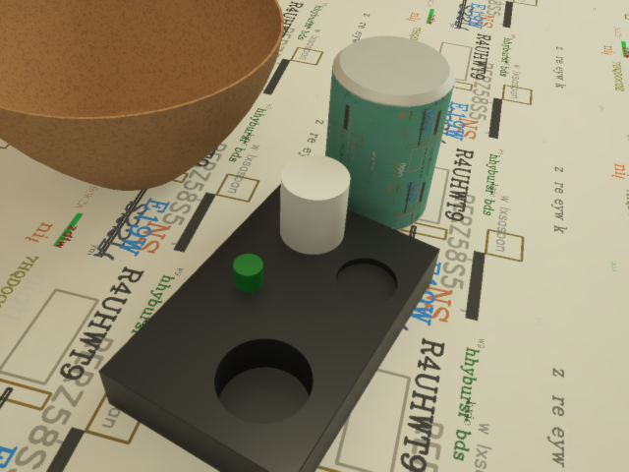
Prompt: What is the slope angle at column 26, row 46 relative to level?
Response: 58 deg.

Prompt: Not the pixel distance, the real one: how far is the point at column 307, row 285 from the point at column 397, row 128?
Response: 10.5cm.

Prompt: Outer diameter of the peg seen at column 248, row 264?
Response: 1.6cm.

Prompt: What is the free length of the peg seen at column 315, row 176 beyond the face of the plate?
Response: 4.3cm.

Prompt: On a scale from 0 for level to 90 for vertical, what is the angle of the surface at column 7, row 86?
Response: 58 deg.

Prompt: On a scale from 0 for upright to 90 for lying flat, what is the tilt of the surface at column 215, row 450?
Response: 0 deg.

